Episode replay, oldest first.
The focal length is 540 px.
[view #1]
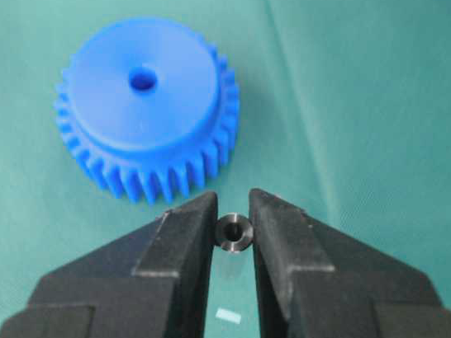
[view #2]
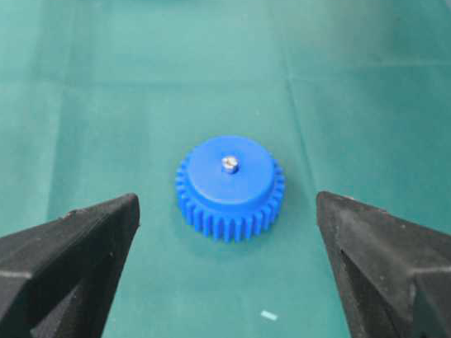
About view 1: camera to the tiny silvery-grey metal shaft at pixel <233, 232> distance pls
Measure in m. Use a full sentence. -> The tiny silvery-grey metal shaft at pixel <233, 232> is at a depth of 0.157 m.
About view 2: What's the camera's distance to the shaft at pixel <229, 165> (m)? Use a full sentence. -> Relative to the camera, the shaft at pixel <229, 165> sits at a depth of 0.429 m.
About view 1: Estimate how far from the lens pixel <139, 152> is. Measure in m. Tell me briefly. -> The camera depth at pixel <139, 152> is 0.227 m.
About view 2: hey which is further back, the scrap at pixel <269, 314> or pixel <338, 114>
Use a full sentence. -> Of the scrap at pixel <269, 314> and pixel <338, 114>, the more distant from the viewpoint is pixel <338, 114>.
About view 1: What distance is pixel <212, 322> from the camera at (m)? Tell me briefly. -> The picture puts pixel <212, 322> at a depth of 0.249 m.
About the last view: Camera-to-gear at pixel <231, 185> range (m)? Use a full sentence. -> Seen from the camera, the gear at pixel <231, 185> lies at a depth of 0.421 m.
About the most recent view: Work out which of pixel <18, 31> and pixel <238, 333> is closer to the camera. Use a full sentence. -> Of pixel <18, 31> and pixel <238, 333>, the one in front from the camera's view is pixel <238, 333>.
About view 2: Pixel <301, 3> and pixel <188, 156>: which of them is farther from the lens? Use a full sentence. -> Comparing pixel <301, 3> with pixel <188, 156>, the object at greater depth is pixel <301, 3>.
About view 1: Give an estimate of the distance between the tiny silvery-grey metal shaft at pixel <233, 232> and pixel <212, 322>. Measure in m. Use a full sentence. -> The straight-line distance between the tiny silvery-grey metal shaft at pixel <233, 232> and pixel <212, 322> is 0.106 m.
